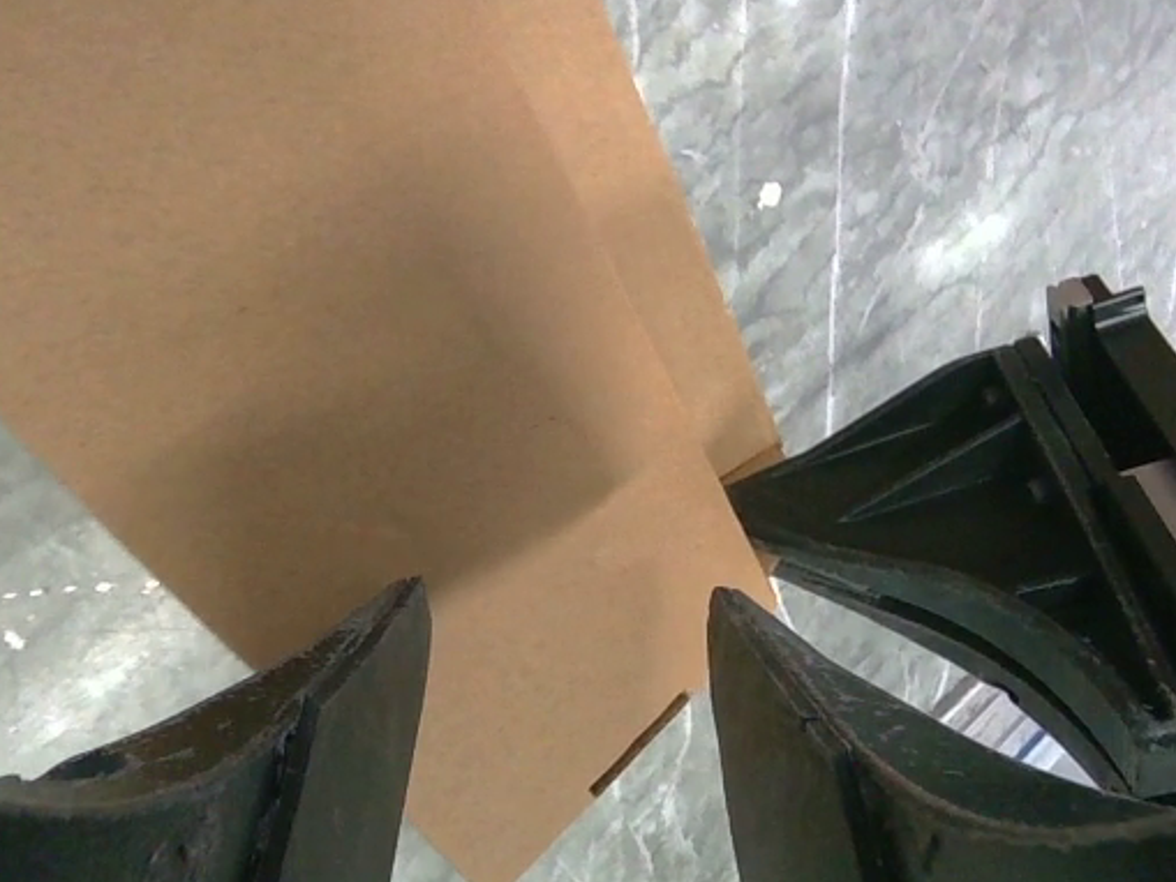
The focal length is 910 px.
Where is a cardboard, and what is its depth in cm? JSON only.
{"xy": [222, 206], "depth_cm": 11.0}
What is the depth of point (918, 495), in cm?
20.7
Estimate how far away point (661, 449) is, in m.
0.173
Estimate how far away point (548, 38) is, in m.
0.168
